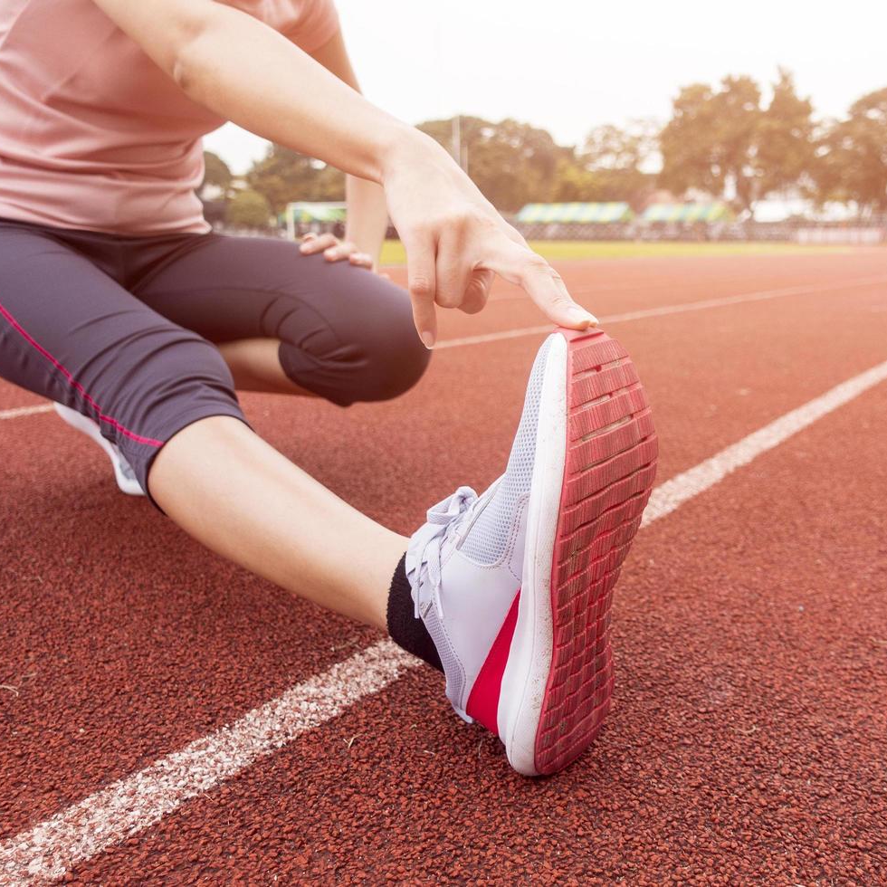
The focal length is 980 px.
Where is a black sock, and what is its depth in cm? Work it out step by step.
Location: (409, 621)
Opposite edges: (394, 568), (438, 671)
Size in pixels = sqrt((438 - 394)**2 + (671 - 568)**2) = 112 px
True size ~ 6.8 cm
Depth = focal length * true size / size in pixels = 980 * 6.8 / 112 = 59.5 cm
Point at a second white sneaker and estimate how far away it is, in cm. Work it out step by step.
Location: (107, 447)
Opposite edges: (56, 402), (143, 495)
Size in pixels = sqrt((143 - 56)**2 + (495 - 402)**2) = 127 px
True size ~ 14.1 cm
Depth = focal length * true size / size in pixels = 980 * 14.1 / 127 = 108.8 cm
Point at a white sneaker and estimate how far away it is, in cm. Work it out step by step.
Location: (540, 557)
Opposite edges: (512, 765), (596, 330)
Size in pixels = sqrt((596 - 512)**2 + (765 - 330)**2) = 443 px
True size ~ 25.2 cm
Depth = focal length * true size / size in pixels = 980 * 25.2 / 443 = 55.7 cm
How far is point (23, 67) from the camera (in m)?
0.818
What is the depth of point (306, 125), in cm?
56.2
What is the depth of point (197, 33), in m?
0.568
